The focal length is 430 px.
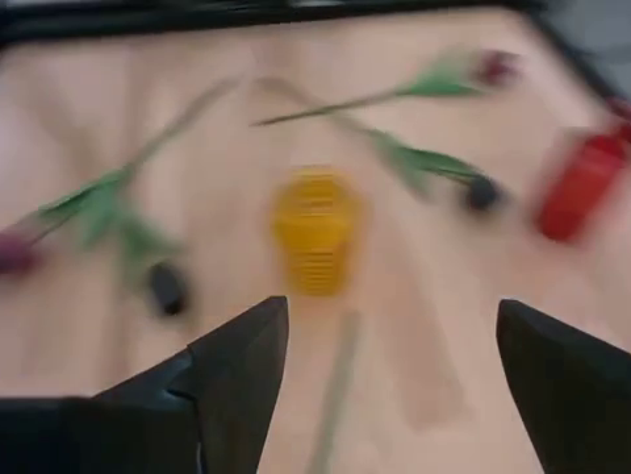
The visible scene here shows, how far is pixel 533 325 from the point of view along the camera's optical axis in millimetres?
83

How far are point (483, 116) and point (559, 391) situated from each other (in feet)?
1.54

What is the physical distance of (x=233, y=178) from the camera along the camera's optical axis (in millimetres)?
436

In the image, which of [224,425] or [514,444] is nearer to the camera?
[224,425]

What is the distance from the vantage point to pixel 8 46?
1.915 feet

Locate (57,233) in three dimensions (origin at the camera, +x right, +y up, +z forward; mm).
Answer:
(-229, 3, 401)

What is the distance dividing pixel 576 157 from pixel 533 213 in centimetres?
8.0

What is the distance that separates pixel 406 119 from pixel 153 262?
0.31 m

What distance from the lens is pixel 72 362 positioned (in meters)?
0.33

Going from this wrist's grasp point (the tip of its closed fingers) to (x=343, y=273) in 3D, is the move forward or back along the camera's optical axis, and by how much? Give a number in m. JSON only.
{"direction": "forward", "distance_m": 0.229}

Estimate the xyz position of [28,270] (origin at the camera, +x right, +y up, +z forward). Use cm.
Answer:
(-24.0, -2.8, 37.9)

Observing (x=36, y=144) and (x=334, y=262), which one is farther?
(x=36, y=144)

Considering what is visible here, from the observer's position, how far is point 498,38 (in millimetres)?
583

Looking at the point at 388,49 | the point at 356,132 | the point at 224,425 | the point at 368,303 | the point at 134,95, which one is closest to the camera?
the point at 224,425

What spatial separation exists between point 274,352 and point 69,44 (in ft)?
2.12

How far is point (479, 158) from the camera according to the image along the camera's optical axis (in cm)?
44.5

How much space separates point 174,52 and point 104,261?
32.3 centimetres

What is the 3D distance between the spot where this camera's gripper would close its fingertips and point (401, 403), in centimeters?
22.2

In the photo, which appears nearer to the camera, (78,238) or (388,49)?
(78,238)

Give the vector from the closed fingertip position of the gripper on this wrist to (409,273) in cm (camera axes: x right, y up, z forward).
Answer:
(6.1, -1.2, 25.7)

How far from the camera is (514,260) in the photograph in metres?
0.37

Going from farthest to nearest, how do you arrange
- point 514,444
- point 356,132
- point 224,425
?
1. point 356,132
2. point 514,444
3. point 224,425

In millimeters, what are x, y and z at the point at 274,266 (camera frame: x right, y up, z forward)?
(-35, -26, 373)

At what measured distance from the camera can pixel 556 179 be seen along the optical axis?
0.35 metres

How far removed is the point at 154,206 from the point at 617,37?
2.71 m

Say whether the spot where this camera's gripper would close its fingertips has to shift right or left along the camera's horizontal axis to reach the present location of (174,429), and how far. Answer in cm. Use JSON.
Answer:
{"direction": "left", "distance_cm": 3.8}

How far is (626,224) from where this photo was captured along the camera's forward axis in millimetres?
386
